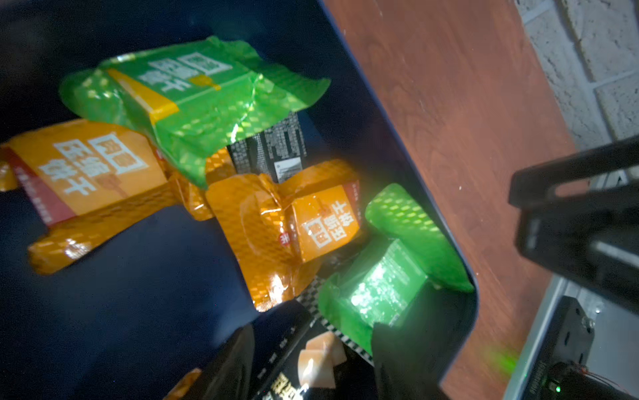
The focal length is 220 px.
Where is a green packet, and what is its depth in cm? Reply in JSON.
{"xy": [409, 257], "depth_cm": 12.2}
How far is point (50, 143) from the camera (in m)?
0.083
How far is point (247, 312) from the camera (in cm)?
12.4
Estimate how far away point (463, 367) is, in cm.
19.6
